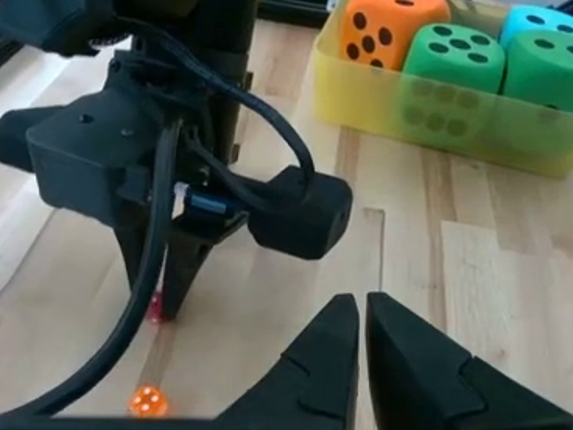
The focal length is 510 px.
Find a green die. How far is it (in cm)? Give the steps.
Position in the image: (456, 59)
Endpoints: (434, 147), (464, 26)
Size in the image = sqrt((464 - 434)^2 + (147 - 26)^2) = 125 px
Physical size: about 10.5 cm
Distance = focal length * physical size / size in the image = 510 * 10.5 / 125 = 42.8 cm
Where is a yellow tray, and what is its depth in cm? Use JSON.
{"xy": [536, 139], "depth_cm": 41.9}
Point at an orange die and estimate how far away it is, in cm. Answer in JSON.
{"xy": [394, 5], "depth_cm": 45.8}
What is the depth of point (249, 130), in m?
0.44
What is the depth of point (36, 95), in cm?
43.6
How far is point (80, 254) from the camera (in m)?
0.33
